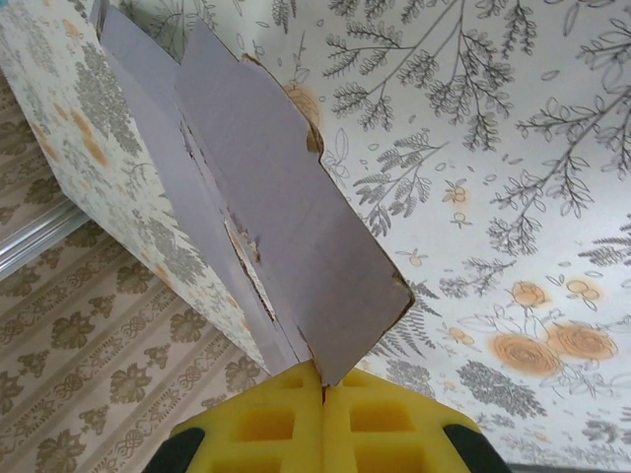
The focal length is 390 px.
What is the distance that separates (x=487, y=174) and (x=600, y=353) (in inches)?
4.75

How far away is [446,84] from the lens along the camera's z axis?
0.159 m

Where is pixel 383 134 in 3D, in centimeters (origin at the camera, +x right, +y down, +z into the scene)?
(3.3, -5.1, 19.4)

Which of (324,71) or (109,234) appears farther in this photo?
(109,234)

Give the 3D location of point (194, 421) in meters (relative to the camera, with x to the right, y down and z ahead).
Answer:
(-0.021, 0.032, 0.065)

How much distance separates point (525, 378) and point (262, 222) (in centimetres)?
24.0

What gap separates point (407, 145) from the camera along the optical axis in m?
0.190

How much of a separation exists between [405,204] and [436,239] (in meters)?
0.028

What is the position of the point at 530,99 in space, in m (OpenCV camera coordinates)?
(0.080, -0.052, 0.143)

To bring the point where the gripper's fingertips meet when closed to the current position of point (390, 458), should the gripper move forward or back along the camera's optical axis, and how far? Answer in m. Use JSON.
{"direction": "back", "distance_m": 0.035}

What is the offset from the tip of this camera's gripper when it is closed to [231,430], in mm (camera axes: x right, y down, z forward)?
(-16, -3, -30)

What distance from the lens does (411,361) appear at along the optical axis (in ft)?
1.097

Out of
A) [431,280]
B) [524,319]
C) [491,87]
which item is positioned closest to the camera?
[491,87]

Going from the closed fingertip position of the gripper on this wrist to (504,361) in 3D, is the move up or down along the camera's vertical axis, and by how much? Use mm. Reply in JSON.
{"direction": "down", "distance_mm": 49}

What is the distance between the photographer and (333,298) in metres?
0.083

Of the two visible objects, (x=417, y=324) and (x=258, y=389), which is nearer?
(x=258, y=389)

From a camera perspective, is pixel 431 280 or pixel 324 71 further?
pixel 431 280

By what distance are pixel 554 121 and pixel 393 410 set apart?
12.9 centimetres

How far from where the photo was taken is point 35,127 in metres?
0.536

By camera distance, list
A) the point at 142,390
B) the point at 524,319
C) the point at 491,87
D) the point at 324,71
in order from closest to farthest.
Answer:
the point at 491,87, the point at 324,71, the point at 524,319, the point at 142,390

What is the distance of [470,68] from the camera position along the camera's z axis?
149 millimetres

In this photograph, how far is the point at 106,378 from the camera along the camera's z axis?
2.184 feet

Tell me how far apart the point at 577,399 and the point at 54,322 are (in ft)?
2.535

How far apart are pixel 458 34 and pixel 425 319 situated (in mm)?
194

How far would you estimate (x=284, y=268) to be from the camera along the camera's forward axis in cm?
9.3

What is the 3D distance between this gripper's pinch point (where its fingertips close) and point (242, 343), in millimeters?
584

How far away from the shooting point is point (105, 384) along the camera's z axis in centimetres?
66.2
